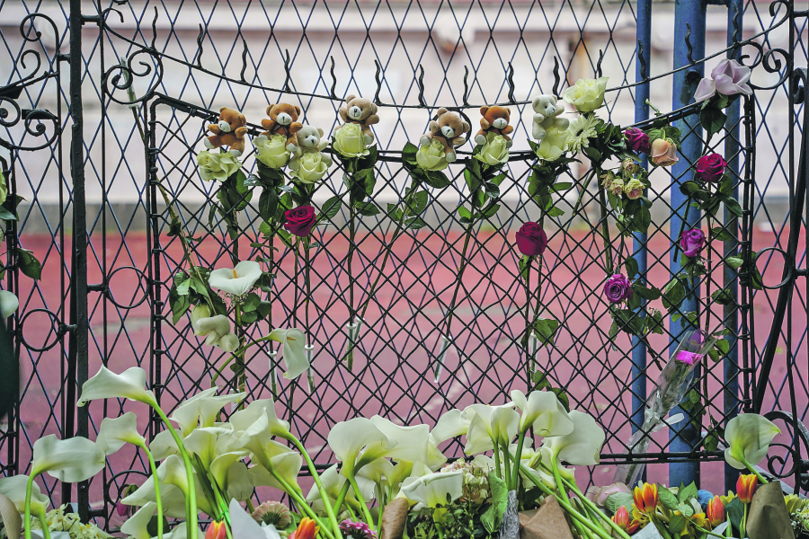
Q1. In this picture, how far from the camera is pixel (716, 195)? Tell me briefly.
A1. Maybe 1.73m.

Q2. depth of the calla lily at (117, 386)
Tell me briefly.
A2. 1.43m.

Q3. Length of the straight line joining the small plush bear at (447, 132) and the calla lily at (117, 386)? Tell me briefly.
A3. That's roughly 0.69m.

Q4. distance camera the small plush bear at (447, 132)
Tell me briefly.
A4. Depth: 1.64m.

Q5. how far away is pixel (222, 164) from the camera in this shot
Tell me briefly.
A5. 1.65m.

